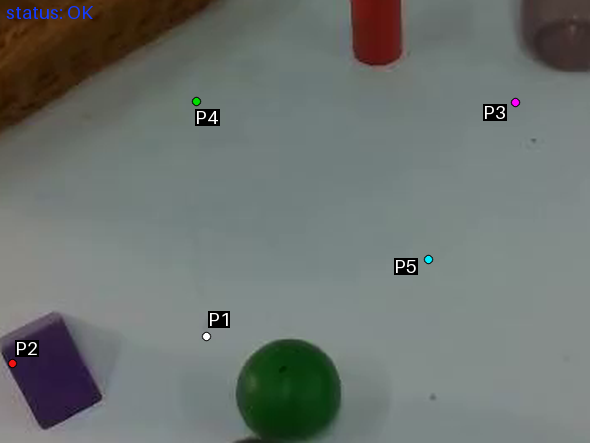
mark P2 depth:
44.5 cm
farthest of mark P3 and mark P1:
mark P3
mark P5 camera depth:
49.5 cm
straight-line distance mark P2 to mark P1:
8.6 cm
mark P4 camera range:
58.7 cm
